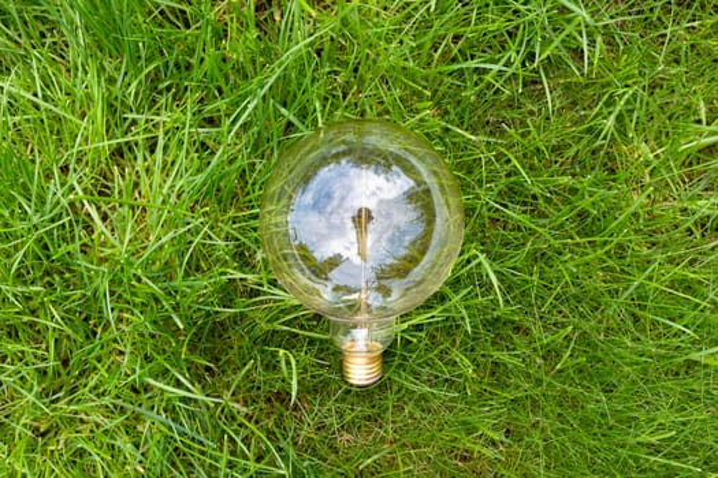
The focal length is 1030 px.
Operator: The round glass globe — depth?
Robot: Roughly 63 centimeters
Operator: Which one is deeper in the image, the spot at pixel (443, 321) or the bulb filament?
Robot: The spot at pixel (443, 321)
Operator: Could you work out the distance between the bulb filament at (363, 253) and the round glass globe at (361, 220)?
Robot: Roughly 2 centimeters
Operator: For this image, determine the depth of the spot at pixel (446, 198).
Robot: Roughly 65 centimeters
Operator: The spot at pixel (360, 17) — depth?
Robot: Roughly 78 centimeters
